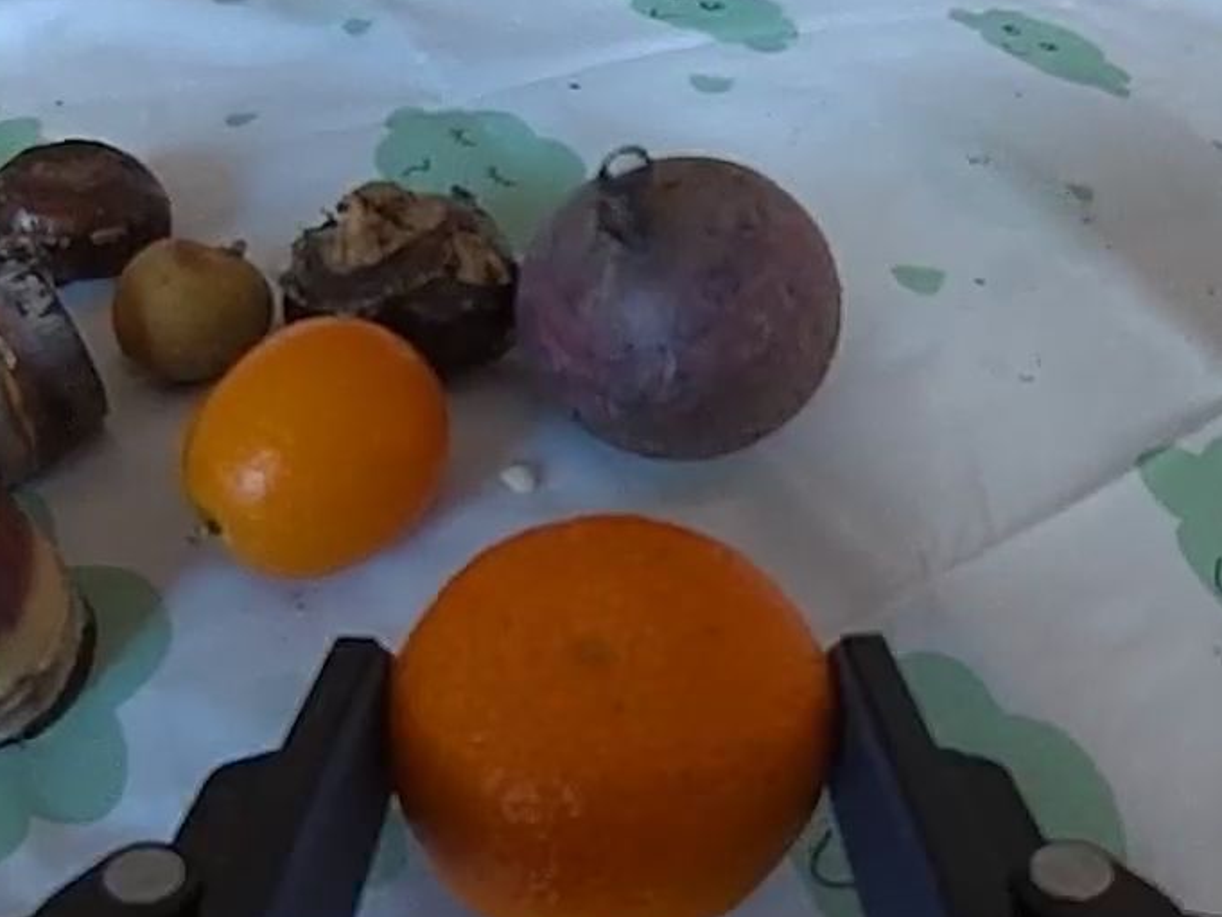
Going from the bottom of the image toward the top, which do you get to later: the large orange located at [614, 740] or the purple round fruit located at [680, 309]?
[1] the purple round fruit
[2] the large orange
1
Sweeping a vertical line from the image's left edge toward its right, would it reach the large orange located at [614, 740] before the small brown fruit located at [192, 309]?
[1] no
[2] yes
1
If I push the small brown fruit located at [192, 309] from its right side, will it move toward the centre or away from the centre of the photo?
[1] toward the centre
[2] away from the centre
2
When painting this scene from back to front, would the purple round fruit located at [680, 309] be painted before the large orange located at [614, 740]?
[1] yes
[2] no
1
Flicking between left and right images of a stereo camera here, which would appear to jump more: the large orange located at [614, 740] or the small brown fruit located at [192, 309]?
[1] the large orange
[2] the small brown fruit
1
